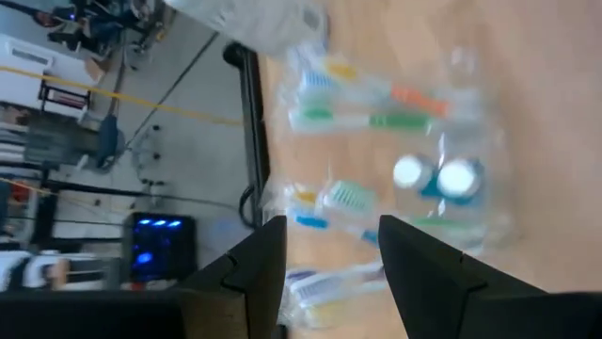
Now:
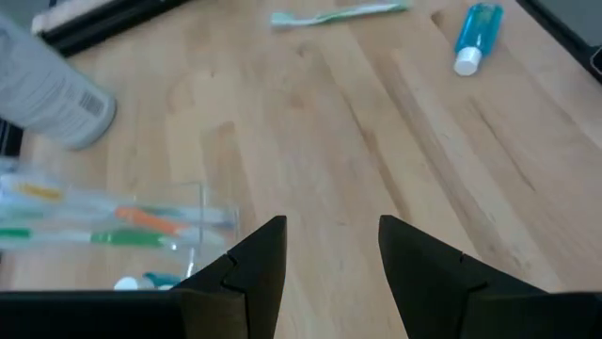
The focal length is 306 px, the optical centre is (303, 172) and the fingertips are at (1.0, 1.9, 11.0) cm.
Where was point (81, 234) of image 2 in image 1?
[362, 116]
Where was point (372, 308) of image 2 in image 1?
out of view
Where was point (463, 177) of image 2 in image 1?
out of view
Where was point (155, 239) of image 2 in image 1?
[423, 122]
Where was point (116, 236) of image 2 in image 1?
[389, 119]
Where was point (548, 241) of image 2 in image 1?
out of view
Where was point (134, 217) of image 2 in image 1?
[408, 97]
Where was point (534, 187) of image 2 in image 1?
out of view
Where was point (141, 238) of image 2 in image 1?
[411, 121]
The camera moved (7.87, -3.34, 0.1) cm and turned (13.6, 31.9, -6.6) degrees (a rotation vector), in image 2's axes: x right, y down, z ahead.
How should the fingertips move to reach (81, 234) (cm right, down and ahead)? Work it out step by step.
In image 1: (362, 116)
Lens distortion: small
With the camera's turn undone = (362, 116) rotated by (-13.6, -31.9, 6.6) degrees = (188, 187)
Parallax in x = 188 - 81 = 107 px
Pixels from centre = 188 - 303 = -115 px
Depth = (focal length * move right - pixels from centre * move ahead) / parallax = (306 * 7.87 - (-115) * 0.1) / 107 = (2408.22 - (-11.5)) / 107 = 2419.72 / 107 = 22.6 cm
Right of the camera: about -16.6 cm
Down from the camera: about 4.6 cm
From the fingertips = (right, down, depth) - fingertips = (-16.6, 4.6, 22.6) - (1.0, 1.9, 11.0) = (-17.6, 2.7, 11.6) cm
Is that point where the fingertips would close? no
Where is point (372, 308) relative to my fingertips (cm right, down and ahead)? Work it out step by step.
In image 1: out of view, so can't triangulate
Estimated depth: about 26.5 cm
Right of the camera: about 6.1 cm
Down from the camera: about 11.9 cm
From the fingertips = (right, down, depth) - fingertips = (6.1, 11.9, 26.5) - (1.0, 1.9, 11.0) = (5.1, 10.0, 15.5) cm
Is that point where the fingertips would close? no
